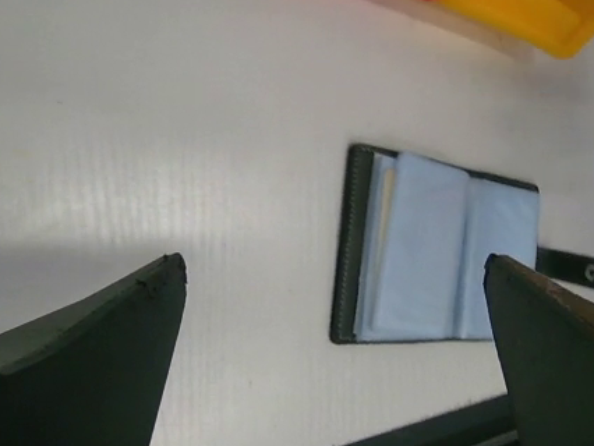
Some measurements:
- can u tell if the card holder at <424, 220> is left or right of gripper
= right
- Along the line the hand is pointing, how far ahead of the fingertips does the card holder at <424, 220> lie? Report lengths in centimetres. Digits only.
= 9.7
